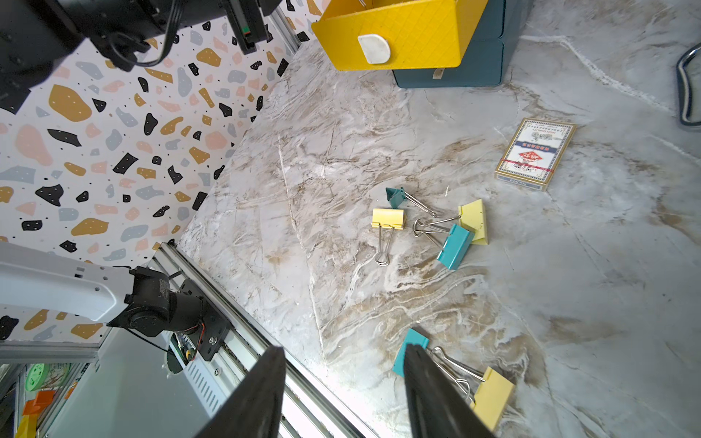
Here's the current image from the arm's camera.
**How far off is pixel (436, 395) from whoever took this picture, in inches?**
~2.7 in

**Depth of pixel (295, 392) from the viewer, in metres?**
~0.351 m

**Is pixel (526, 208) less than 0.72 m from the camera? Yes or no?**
Yes

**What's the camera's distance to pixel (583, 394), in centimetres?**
~22.6 cm

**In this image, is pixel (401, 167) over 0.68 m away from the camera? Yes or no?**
No

